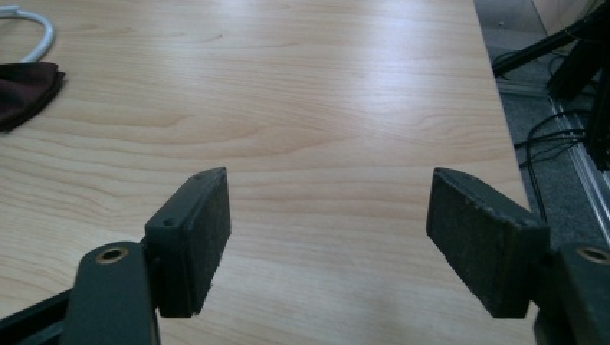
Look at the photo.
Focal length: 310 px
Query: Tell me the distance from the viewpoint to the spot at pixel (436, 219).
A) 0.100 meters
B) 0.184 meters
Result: A)
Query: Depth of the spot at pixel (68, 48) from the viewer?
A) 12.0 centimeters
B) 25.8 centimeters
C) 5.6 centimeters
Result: B)
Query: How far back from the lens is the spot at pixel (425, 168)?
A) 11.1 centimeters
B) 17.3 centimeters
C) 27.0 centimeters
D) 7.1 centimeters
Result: B)
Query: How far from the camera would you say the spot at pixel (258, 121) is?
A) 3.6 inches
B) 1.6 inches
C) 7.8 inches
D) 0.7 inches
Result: C)
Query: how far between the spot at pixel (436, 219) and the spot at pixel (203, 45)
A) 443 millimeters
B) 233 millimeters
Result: B)
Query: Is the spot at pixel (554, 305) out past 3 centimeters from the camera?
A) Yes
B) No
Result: A)
